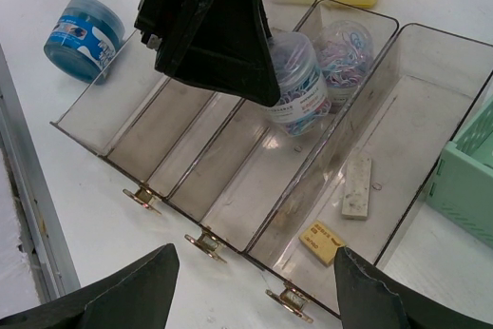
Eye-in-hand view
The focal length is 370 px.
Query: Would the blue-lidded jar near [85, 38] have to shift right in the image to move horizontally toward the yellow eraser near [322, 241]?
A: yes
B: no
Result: A
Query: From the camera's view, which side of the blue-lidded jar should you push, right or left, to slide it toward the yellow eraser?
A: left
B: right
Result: A
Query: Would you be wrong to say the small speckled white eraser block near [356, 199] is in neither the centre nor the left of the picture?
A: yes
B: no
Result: B
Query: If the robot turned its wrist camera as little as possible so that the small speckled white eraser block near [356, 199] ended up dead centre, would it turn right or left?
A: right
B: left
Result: A
